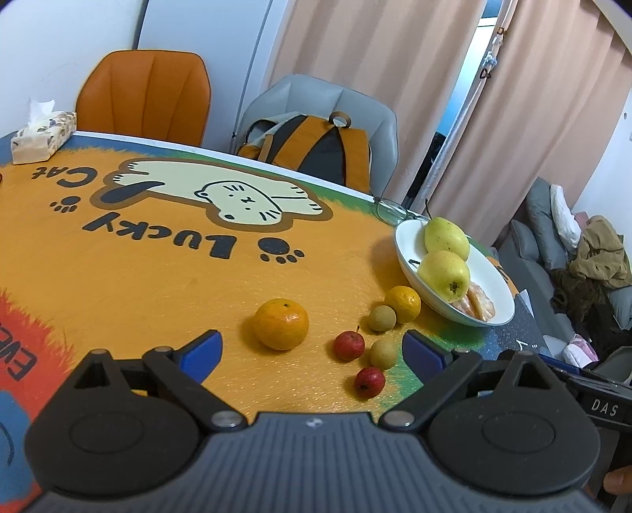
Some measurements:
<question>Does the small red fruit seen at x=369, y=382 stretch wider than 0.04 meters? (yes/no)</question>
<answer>no</answer>
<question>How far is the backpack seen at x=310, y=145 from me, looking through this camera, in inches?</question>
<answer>Depth: 28.4 inches.</answer>
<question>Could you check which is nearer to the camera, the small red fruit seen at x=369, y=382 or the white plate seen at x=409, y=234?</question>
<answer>The closer one is the small red fruit.</answer>
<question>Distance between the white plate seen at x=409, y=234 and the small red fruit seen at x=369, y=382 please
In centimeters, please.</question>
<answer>Roughly 25.3 centimeters in a straight line.</answer>
